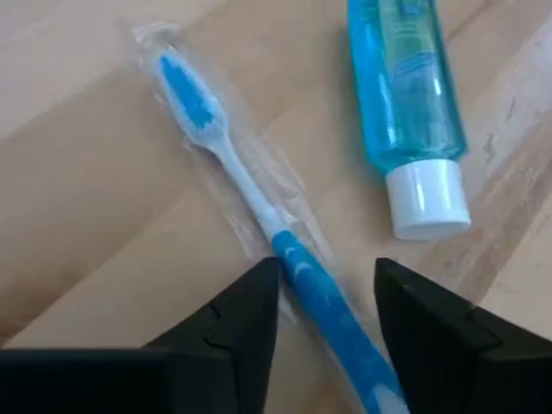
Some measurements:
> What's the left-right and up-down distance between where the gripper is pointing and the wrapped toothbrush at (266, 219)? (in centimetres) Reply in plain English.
Shift it 1.7 centimeters to the left and 1.6 centimeters up.
